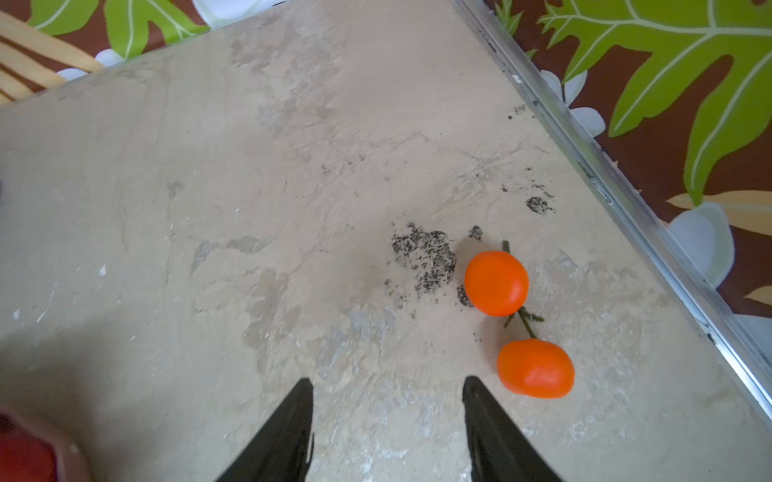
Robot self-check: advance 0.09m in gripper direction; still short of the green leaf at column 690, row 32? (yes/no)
yes
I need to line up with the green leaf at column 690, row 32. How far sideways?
right 0.226m
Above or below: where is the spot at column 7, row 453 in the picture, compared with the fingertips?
below
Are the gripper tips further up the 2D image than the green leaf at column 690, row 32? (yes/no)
no
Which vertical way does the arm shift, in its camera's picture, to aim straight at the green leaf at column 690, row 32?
up
